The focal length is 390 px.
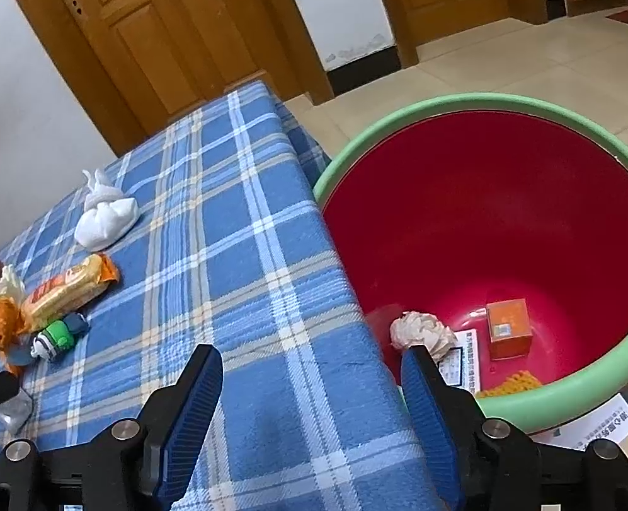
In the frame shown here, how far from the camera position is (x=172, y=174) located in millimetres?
341

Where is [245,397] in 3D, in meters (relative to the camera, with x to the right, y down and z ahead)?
(-0.030, 0.062, 0.161)

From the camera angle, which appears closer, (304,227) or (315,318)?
(315,318)

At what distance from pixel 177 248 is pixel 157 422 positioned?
0.191 metres

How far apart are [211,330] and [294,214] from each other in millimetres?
84

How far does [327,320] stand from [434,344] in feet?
0.716

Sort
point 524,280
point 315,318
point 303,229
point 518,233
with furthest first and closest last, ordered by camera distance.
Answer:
point 524,280
point 518,233
point 303,229
point 315,318

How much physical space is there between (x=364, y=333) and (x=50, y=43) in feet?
5.508

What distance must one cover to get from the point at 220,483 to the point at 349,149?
0.232m

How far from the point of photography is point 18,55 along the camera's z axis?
108.0cm

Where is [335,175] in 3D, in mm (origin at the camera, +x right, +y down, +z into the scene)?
(15, -58, 278)

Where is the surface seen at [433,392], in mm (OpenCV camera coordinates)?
(30, 34, 90)

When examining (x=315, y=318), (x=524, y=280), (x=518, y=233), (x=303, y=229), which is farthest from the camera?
(x=524, y=280)

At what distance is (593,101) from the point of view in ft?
3.357

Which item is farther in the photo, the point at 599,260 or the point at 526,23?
the point at 526,23

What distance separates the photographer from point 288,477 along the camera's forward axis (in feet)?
0.428

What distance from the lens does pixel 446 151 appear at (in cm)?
29.4

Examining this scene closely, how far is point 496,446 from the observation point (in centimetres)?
6.8

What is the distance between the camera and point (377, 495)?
115 mm

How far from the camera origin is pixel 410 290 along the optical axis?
1.251ft

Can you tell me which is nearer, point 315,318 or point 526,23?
point 315,318

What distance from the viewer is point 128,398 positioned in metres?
0.184

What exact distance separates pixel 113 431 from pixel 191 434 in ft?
0.069
